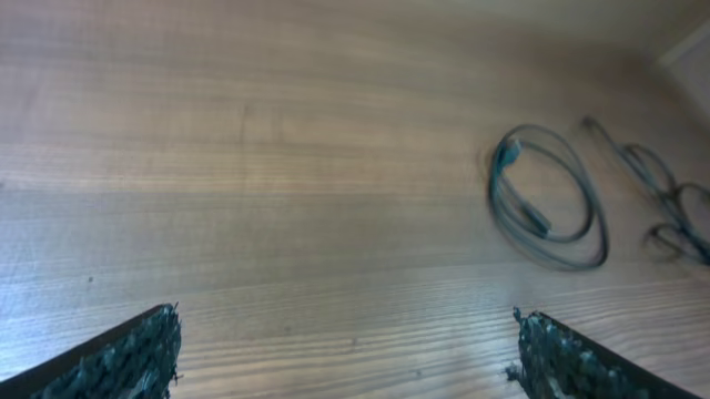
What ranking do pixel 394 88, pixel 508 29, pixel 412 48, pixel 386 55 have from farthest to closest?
pixel 508 29 → pixel 412 48 → pixel 386 55 → pixel 394 88

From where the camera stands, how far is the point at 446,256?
339 mm

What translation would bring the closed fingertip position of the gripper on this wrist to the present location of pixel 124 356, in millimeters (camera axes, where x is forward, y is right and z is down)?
(-21, -47, -1)

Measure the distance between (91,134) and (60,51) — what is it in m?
0.10

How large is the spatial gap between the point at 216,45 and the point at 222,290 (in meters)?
0.26

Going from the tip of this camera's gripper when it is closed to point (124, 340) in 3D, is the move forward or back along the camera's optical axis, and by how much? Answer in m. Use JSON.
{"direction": "back", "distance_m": 0.021}

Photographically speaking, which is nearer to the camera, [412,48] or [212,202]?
[212,202]

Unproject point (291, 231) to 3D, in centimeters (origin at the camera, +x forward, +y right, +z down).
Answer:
(29.8, -5.3, 2.5)

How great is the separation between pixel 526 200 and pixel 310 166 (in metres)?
0.26

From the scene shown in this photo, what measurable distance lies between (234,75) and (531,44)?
1.786ft

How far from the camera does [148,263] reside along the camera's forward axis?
24.9 centimetres

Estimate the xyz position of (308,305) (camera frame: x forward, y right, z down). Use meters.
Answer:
(0.272, -0.035, 0.079)

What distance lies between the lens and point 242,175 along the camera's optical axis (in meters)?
0.31

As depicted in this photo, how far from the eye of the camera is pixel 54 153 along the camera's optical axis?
0.872 feet

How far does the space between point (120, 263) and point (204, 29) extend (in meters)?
0.27

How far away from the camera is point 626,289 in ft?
1.31

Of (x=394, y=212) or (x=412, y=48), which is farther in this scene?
(x=412, y=48)

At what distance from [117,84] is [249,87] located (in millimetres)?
114

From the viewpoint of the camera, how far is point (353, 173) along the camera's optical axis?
0.35m

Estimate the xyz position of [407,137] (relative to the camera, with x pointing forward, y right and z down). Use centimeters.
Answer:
(40.4, 5.8, -7.0)

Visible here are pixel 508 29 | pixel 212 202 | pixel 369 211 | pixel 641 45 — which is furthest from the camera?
pixel 641 45

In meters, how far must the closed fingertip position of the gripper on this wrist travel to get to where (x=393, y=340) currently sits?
0.20

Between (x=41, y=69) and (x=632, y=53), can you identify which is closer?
(x=41, y=69)

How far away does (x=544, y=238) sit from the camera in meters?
0.40

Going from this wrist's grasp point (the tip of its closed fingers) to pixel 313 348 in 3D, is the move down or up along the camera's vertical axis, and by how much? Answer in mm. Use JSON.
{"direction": "down", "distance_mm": 73}

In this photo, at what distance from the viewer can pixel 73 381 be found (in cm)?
6.2

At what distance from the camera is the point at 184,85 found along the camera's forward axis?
338 millimetres
